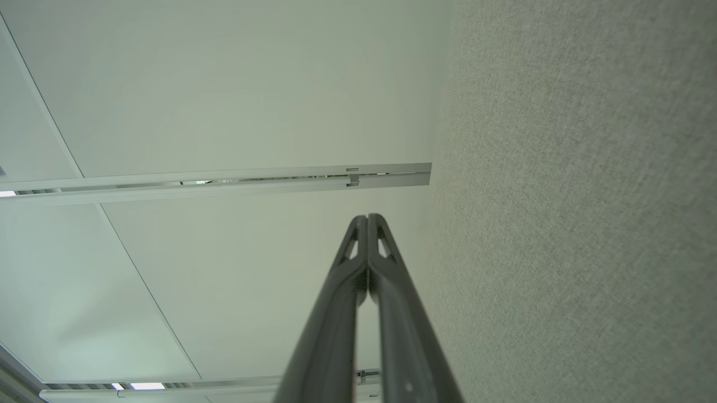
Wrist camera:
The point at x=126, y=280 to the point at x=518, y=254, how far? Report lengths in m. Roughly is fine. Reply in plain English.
The distance is about 1.15 m.
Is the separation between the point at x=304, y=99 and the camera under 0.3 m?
No
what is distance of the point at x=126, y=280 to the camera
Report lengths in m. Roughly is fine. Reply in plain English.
The point at x=126, y=280 sits about 0.90 m away.
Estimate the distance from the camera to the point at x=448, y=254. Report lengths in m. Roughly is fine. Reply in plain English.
The camera is 0.35 m from the point at x=448, y=254.
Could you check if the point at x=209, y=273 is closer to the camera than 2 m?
Yes
